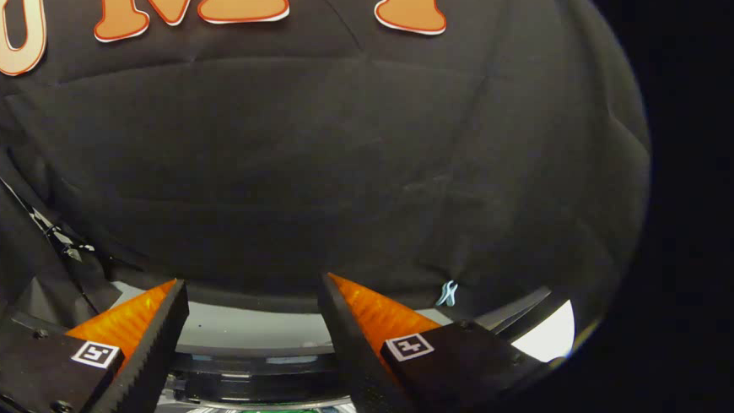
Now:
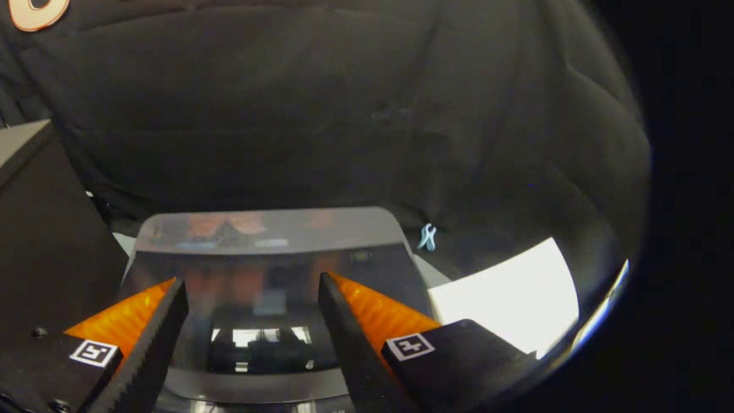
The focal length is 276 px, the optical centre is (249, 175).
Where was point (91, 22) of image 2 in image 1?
[73, 71]
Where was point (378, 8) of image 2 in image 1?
[427, 57]
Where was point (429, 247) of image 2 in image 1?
[448, 303]
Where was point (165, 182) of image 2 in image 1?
[171, 249]
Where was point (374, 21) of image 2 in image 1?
[419, 75]
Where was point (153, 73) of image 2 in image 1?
[150, 138]
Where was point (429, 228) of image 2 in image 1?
[451, 285]
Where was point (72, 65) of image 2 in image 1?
[57, 120]
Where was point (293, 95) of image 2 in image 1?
[318, 167]
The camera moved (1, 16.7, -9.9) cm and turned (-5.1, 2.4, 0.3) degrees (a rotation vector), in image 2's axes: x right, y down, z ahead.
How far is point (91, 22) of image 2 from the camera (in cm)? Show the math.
Same point in image 1: (73, 71)
Lens distortion: too large to triangulate
Depth ~ 54.5 cm
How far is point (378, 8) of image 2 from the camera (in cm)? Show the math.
Same point in image 1: (427, 57)
Lens distortion: too large to triangulate
Depth ~ 50.1 cm
